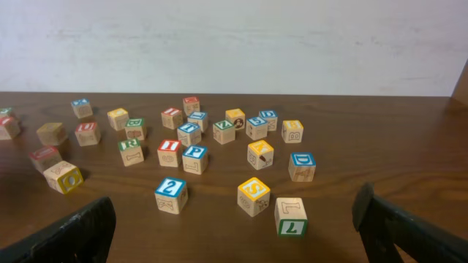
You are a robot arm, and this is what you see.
Question: For the red-lettered cube located at (170, 150), the stationary target, which direction must the yellow-faced cube located at (252, 190) be moved horizontally in the image?
Answer: Left.

Question: Moving the red-lettered cube located at (170, 150) toward the yellow-faced cube located at (252, 190): up or down, as seen in the picture?
Answer: Down.

Question: Tell me if the green-faced cube located at (289, 211) is on the left or right side of the fingertips as seen in the image.
Answer: Right.

Question: In the image, to move the red-lettered cube located at (170, 150) to the green-faced cube located at (289, 211), is the direction down or up?
Answer: Down.

Question: do the fingertips overshoot the red-lettered cube located at (170, 150) when the gripper goes 50 centimetres forward?
Answer: Yes.

